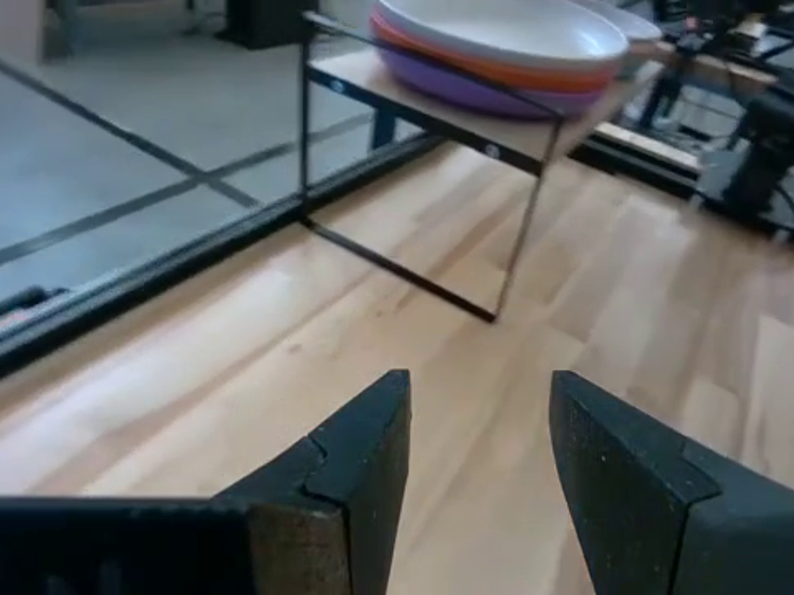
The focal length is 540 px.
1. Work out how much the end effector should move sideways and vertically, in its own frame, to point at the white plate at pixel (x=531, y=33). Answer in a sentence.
The sideways and vertical offset from the gripper's axis to the white plate at pixel (x=531, y=33) is 6.6 cm right and 11.4 cm up.
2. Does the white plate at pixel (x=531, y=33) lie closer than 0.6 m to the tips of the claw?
Yes
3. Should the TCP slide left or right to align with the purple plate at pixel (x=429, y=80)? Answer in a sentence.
To grasp the purple plate at pixel (x=429, y=80), the jaws have to slide left.
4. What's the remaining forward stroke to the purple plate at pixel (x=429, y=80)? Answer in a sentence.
The axial distance from the jaws to the purple plate at pixel (x=429, y=80) is 29.9 cm.
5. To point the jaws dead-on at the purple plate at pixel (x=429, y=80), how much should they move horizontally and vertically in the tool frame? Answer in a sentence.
The alignment correction needed for the purple plate at pixel (x=429, y=80) in the tool frame is 1.8 cm left and 7.3 cm up.
